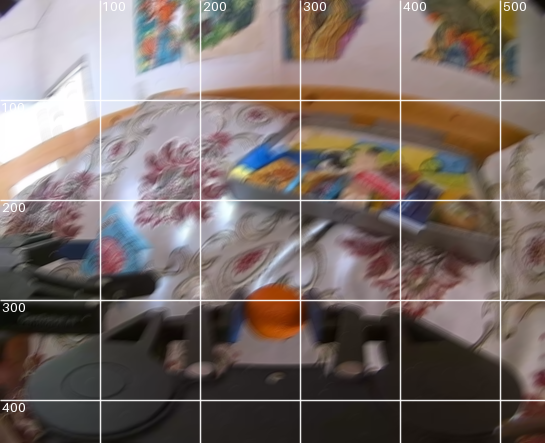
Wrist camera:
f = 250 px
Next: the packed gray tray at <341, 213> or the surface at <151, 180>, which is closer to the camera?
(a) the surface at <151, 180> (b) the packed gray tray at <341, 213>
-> (b) the packed gray tray at <341, 213>
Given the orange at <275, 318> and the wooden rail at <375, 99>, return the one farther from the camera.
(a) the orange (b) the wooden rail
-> (b) the wooden rail
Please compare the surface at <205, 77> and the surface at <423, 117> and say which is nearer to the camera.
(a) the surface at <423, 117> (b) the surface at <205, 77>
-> (a) the surface at <423, 117>
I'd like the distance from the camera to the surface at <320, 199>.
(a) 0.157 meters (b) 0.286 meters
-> (b) 0.286 meters
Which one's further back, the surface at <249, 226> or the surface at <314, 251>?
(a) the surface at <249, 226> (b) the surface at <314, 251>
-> (a) the surface at <249, 226>
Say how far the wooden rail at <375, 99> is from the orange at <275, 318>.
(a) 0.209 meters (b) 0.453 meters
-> (b) 0.453 meters
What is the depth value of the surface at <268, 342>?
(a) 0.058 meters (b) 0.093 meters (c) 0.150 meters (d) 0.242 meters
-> (d) 0.242 meters
